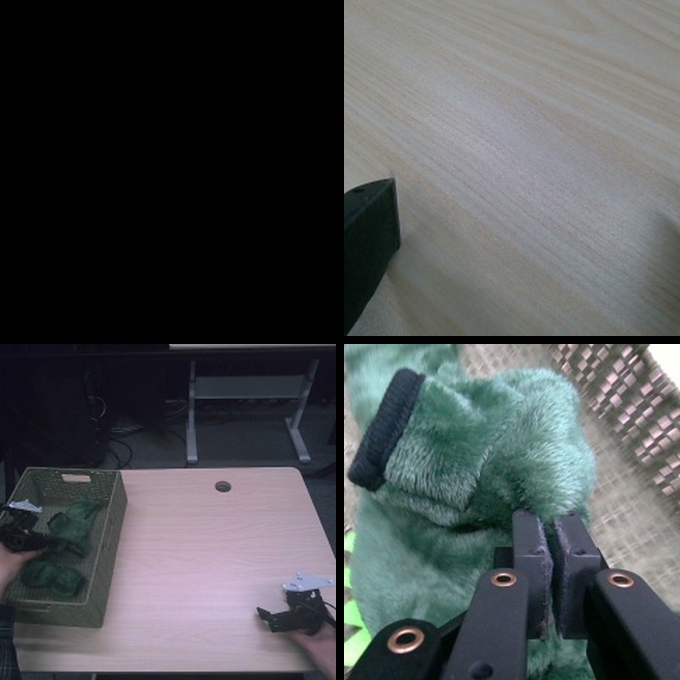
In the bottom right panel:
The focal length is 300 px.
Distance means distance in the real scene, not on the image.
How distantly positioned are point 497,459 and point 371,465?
0.05m

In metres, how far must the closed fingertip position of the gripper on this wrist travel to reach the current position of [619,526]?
0.11

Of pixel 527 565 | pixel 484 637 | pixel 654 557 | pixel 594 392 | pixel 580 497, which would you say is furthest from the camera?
pixel 594 392

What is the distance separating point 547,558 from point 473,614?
2.9 centimetres

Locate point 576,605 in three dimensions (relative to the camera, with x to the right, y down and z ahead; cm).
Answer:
(1.8, 2.5, 8.2)

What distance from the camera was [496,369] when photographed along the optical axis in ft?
0.78

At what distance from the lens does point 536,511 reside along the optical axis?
11.0cm

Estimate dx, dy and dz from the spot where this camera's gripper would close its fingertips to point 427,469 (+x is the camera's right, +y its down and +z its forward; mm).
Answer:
(-46, -25, 11)

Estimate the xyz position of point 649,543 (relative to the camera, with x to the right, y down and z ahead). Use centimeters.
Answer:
(9.2, 2.1, 20.0)

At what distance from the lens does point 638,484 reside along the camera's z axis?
0.21 meters

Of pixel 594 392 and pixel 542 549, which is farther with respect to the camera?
pixel 594 392

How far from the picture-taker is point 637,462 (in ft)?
0.71

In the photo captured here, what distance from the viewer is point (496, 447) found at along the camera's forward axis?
0.401 feet

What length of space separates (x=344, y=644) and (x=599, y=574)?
15.8cm

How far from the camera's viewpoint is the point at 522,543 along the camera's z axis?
8.6 centimetres

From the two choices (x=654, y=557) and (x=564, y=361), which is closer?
(x=654, y=557)

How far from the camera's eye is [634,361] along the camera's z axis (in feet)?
0.58

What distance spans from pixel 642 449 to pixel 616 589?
16.2 cm

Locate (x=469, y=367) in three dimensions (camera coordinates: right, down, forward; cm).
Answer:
(-3.3, -11.2, 23.5)

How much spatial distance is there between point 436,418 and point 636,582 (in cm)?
9.5

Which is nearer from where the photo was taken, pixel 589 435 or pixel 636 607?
pixel 636 607

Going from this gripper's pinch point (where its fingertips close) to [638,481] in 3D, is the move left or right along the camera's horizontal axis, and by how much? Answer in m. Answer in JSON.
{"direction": "right", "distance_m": 0.079}

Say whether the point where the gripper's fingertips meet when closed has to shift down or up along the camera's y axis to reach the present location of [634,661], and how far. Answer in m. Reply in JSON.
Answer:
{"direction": "down", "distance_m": 0.018}

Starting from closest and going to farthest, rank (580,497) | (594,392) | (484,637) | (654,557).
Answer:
(484,637), (580,497), (654,557), (594,392)

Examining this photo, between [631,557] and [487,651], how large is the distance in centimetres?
16.7

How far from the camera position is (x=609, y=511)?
0.674ft

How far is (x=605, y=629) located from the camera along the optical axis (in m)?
0.07
